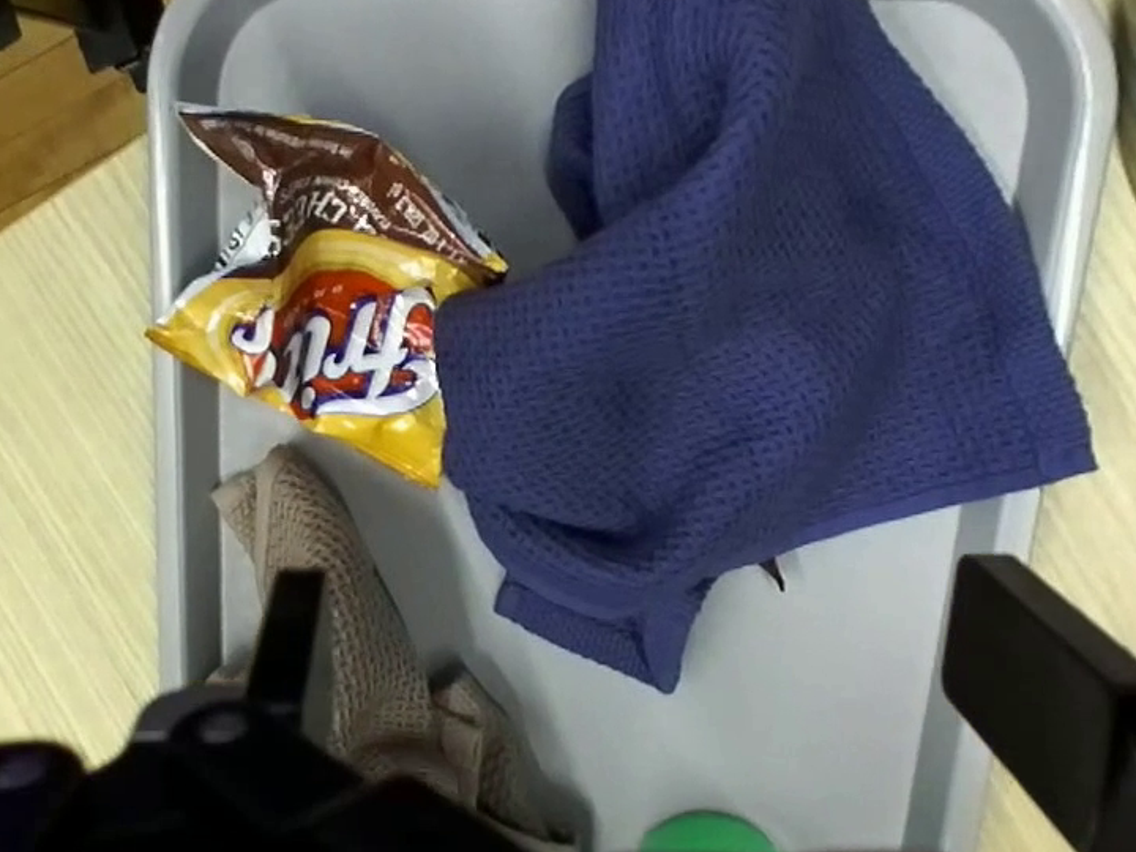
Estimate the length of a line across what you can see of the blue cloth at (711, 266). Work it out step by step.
Real size: about 17.9 cm
Opposite edges: (446, 404), (965, 134)
Size in the image = sqrt((965 - 446)^2 + (404 - 134)^2) = 585 px
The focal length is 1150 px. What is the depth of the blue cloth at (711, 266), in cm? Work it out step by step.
Depth = focal length * real size / size in the image = 1150 * 17.9 / 585 = 35.2 cm
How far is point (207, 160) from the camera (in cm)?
41.3
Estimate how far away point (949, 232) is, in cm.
36.2
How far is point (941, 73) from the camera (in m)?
0.356
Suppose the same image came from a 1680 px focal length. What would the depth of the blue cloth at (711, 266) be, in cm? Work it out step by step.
Depth = focal length * real size / size in the image = 1680 * 17.9 / 585 = 51.4 cm
